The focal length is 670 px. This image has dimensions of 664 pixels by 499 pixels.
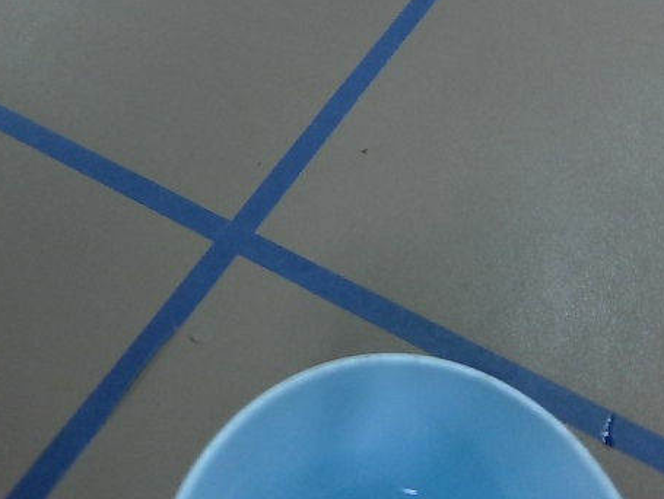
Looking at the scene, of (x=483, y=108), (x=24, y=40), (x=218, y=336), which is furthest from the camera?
(x=24, y=40)

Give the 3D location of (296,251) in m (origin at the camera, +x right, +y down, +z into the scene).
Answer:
(-0.012, 0.001, 0.233)

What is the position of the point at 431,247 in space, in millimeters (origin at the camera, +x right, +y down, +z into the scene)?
(34, -1, 233)

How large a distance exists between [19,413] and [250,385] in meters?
0.070

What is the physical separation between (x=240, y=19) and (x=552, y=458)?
23.7 cm

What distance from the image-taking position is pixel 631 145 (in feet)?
0.832

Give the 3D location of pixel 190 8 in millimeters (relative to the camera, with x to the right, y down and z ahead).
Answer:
(-64, -110, 301)

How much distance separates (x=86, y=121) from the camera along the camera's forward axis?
0.266 meters

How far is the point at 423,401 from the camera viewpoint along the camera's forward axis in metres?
0.135

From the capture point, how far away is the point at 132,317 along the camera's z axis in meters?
0.222

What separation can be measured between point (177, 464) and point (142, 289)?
0.197 feet

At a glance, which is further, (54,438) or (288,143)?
(288,143)

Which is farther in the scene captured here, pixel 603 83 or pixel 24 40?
pixel 24 40

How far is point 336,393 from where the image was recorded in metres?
0.134

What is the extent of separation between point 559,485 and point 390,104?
0.177 m

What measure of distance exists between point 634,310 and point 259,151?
0.470 ft

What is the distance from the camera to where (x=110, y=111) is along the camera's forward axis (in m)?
0.269

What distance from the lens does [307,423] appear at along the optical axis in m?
0.140

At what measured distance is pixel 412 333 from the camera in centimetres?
21.7

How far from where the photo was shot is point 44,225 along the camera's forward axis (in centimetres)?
24.1

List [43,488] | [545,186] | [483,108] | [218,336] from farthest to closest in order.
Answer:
[483,108] > [545,186] > [218,336] > [43,488]

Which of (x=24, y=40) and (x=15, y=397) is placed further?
(x=24, y=40)

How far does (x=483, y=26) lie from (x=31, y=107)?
194 mm
